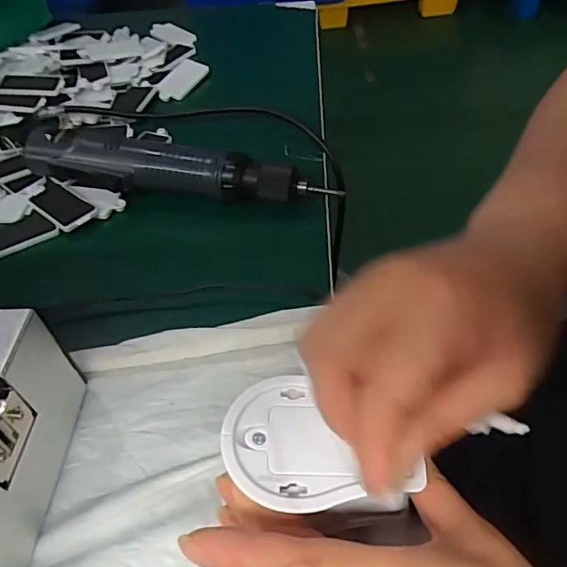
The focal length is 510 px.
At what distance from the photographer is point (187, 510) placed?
0.259 metres

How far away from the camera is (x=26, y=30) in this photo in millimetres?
640

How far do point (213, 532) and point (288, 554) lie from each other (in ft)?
0.098

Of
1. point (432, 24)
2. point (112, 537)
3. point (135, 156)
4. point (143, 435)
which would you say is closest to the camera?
point (112, 537)

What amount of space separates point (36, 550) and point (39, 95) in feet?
1.401

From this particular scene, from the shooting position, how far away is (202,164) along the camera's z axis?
1.324 feet

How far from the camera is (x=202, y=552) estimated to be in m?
0.191

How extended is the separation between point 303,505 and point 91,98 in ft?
1.551

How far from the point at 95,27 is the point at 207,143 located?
11.94 inches

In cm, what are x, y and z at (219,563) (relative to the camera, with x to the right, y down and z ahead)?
(-2.4, 10.4, 18.8)

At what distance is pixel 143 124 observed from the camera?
1.584 feet

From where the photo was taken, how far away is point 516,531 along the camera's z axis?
1.208 ft

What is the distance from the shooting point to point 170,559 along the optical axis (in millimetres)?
244

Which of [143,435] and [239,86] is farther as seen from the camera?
[239,86]

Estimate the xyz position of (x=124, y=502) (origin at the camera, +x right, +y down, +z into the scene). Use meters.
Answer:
(-0.082, 0.113, 0.262)

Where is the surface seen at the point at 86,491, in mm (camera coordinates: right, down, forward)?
(-106, 111, 272)

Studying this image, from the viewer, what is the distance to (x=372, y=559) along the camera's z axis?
0.602ft

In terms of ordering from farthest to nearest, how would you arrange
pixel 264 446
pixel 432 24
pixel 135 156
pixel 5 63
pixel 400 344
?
pixel 432 24
pixel 5 63
pixel 135 156
pixel 264 446
pixel 400 344

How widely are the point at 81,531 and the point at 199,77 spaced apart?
45.6 cm

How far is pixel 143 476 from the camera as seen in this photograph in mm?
274

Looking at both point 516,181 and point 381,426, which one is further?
point 516,181

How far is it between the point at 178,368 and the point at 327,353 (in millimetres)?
150

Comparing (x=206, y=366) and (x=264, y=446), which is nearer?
(x=264, y=446)
